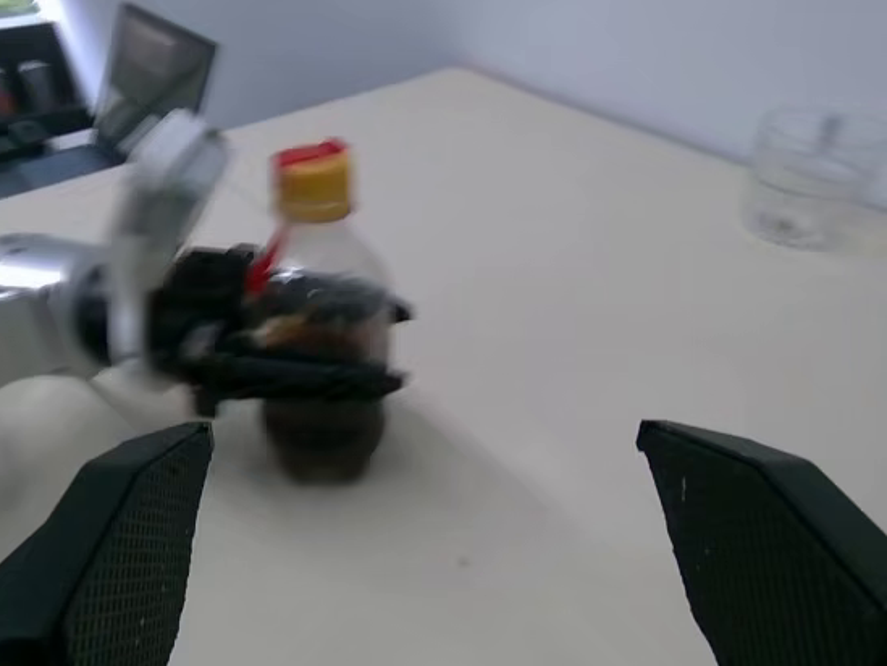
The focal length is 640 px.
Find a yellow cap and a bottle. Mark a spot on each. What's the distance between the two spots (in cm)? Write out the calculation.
Yellow cap: pixel (314, 175), depth: about 25.5 cm
Bottle: pixel (325, 301), depth: about 27.1 cm
Difference across the image: about 4.9 cm
Depth difference = 27.1 - 25.5 = 1.6 cm
Straight-line distance = sqrt(difference across the image^2 + depth difference^2) = sqrt(4.9^2 + 1.6^2) = 5.2 cm
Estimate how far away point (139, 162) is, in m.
0.243
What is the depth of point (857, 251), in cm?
50.3
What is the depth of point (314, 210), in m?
0.264
